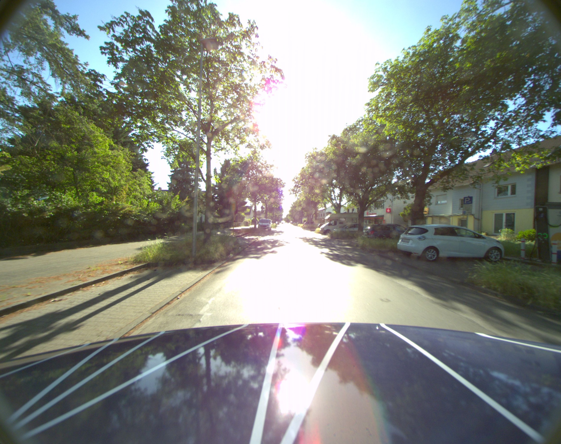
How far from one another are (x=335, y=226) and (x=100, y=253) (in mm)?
22058

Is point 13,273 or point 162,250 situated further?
point 162,250

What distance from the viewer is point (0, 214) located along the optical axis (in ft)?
20.9

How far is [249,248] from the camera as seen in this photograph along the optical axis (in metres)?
12.5

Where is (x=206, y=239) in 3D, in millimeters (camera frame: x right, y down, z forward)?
(-3552, 736, 9363)

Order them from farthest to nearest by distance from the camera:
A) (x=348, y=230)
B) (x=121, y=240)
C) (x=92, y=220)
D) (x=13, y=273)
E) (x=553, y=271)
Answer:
(x=348, y=230), (x=121, y=240), (x=92, y=220), (x=553, y=271), (x=13, y=273)

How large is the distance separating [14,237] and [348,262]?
1215cm

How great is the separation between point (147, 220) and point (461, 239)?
1680cm

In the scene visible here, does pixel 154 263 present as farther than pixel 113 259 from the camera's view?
No

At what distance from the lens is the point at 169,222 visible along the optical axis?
15714 millimetres

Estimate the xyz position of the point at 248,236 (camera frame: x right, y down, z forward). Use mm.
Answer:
(-3413, 1303, 20440)

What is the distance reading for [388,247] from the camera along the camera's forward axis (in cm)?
1073

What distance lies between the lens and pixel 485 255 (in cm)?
813

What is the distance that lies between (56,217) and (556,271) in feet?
62.5

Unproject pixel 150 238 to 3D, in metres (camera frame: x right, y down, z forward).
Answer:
(-8.98, 0.94, 13.46)

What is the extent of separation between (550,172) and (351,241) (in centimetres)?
1734

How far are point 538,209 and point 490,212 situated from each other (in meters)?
17.8

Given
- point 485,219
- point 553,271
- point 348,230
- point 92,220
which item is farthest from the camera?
point 485,219

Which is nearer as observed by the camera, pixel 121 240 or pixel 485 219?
pixel 121 240

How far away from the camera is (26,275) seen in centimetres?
496

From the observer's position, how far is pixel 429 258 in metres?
8.13

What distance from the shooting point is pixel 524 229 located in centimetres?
1812

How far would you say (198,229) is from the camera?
2195cm
